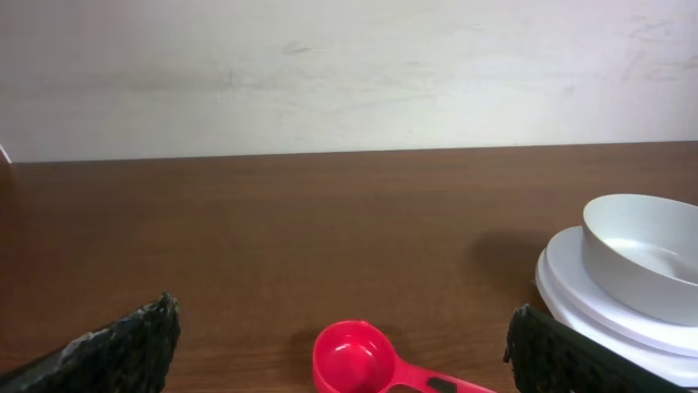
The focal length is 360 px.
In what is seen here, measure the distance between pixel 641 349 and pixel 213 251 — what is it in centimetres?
38.9

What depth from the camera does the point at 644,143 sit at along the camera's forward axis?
644mm

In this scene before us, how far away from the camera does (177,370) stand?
0.877 ft

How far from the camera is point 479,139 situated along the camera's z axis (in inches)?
24.68

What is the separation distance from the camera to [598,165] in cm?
56.6

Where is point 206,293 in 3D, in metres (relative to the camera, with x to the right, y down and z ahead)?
(-0.137, 0.092, 0.338)

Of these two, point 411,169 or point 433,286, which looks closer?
point 433,286

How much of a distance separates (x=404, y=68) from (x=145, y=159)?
461mm

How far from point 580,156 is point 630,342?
429 mm

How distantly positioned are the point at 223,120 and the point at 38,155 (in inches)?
12.88

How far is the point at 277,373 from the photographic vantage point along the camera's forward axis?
0.867 feet

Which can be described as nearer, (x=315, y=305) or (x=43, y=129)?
(x=315, y=305)

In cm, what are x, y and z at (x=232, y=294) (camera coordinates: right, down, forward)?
(-11.1, 9.2, 33.6)

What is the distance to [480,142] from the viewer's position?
630 millimetres

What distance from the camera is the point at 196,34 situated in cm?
52.4

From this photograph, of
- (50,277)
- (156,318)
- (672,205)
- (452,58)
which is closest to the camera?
(156,318)

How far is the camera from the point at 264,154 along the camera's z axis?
0.617 meters

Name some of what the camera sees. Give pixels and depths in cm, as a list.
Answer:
- scale (611, 295): 26.5 cm
- pale wall (349, 66): 55.7 cm
